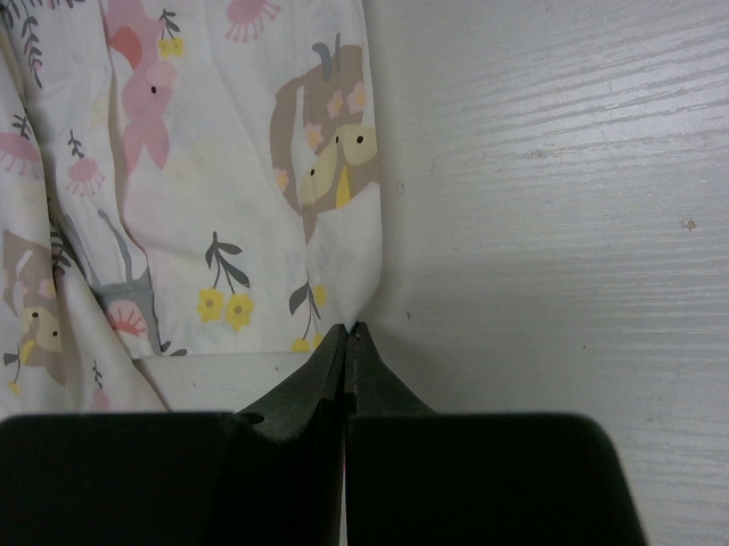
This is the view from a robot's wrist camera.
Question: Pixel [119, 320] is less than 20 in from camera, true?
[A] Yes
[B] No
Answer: [A]

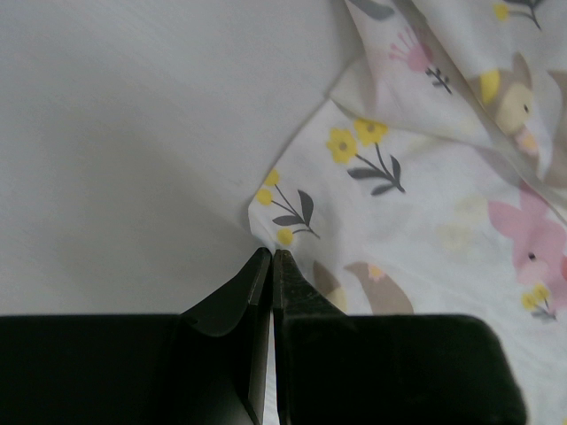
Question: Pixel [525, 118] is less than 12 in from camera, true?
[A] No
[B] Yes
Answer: [B]

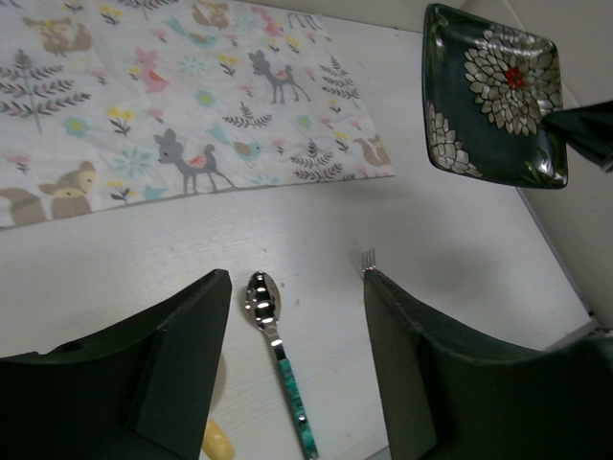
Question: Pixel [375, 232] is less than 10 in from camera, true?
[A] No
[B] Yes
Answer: [A]

